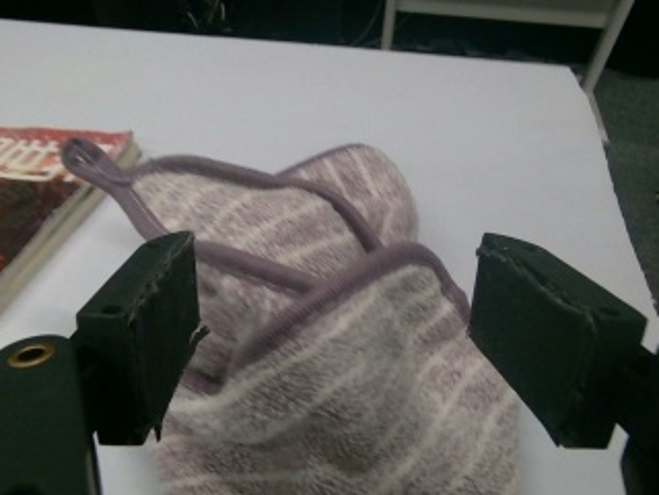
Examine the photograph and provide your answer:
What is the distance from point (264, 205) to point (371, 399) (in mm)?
69

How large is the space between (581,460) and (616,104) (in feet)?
6.18

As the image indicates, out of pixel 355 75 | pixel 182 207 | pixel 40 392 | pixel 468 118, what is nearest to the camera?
pixel 40 392

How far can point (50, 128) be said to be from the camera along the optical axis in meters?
0.30

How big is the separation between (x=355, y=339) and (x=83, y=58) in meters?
0.43

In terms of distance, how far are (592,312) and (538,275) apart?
13 mm

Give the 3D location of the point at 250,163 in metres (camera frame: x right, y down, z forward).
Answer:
(-0.053, -0.056, 0.297)

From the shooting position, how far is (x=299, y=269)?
0.451 feet

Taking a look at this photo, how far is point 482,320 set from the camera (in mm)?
99

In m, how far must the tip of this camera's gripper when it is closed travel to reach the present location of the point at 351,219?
0.05

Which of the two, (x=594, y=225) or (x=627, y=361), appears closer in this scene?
(x=627, y=361)

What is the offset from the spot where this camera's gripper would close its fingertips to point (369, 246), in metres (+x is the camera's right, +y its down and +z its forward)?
(0.013, -0.007, 0.044)

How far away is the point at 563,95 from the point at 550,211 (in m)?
0.15

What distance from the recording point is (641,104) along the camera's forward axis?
1691 millimetres

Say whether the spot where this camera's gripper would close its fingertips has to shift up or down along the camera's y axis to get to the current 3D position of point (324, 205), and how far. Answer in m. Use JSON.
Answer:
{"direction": "up", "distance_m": 0.021}

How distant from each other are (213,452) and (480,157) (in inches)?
9.78

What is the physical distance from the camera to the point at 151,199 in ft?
0.52

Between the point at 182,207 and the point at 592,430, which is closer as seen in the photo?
the point at 592,430

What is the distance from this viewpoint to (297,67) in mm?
402

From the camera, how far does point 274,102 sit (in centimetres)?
35.6

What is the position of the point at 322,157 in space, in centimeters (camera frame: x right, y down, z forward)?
(-0.4, -4.4, 22.2)

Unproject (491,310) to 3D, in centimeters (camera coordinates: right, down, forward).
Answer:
(3.3, 1.3, 9.6)

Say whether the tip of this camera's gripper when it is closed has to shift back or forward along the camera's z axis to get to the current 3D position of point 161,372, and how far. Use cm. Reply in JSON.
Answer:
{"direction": "back", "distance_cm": 3.6}

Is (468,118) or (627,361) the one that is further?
(468,118)

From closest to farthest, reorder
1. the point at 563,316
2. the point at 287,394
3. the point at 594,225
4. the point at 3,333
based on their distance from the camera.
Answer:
1. the point at 563,316
2. the point at 287,394
3. the point at 3,333
4. the point at 594,225

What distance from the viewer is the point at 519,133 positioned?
327 mm

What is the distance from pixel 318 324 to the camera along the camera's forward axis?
0.412 feet
